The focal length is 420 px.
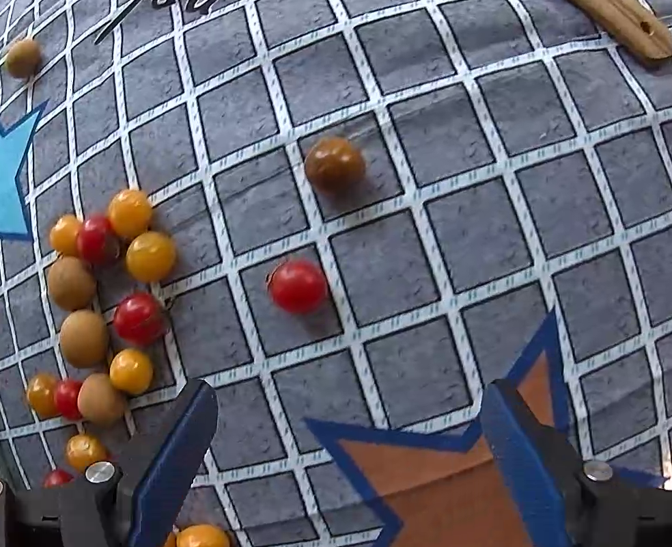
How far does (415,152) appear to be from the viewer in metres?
0.157

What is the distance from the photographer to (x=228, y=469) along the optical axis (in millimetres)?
165

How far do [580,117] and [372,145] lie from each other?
3.51 inches

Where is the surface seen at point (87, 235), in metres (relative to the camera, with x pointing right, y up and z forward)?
(-0.110, 0.017, 0.162)

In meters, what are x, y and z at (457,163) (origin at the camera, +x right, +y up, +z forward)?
(0.047, 0.043, 0.154)

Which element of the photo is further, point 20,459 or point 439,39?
point 20,459

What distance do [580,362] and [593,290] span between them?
2.8 centimetres

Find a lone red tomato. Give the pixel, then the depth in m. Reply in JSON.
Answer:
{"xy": [298, 287], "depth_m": 0.148}

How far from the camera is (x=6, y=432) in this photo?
194 mm

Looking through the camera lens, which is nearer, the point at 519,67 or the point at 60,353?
the point at 519,67

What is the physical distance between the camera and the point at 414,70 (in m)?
0.158

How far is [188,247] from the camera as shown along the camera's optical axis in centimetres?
17.2

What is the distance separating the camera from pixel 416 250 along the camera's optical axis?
0.156m

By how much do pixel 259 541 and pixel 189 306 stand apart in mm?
111

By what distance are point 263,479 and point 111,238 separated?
12.2 centimetres

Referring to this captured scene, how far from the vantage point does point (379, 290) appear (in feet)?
0.516

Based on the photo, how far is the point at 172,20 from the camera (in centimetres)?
18.2

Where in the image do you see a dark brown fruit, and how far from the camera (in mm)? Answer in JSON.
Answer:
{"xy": [334, 163], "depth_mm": 146}
